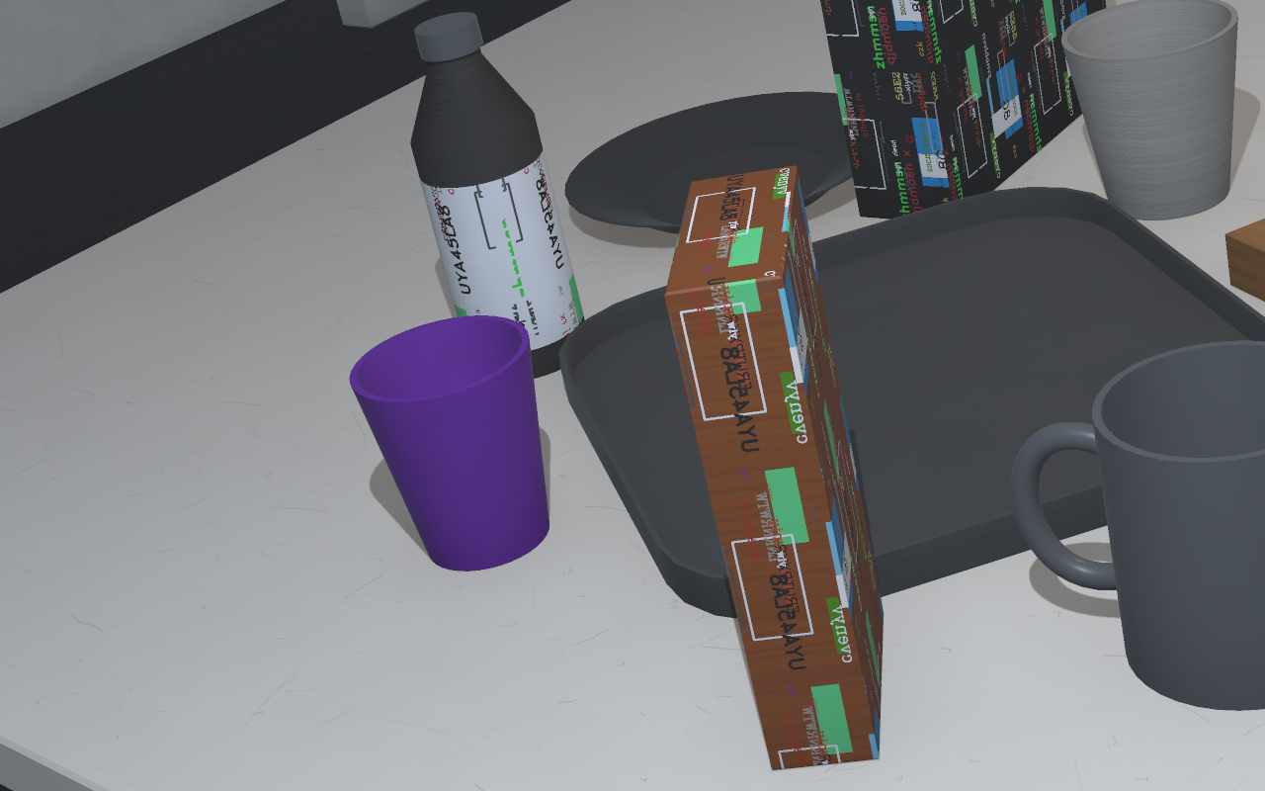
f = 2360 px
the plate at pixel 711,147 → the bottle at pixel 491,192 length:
281 mm
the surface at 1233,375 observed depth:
829 mm
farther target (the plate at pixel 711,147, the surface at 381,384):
the plate at pixel 711,147
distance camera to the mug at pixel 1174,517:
772 mm
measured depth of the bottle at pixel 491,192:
1109 mm
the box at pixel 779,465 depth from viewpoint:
767 mm
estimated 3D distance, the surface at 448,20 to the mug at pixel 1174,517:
478 mm
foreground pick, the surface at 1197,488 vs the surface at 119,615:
the surface at 1197,488
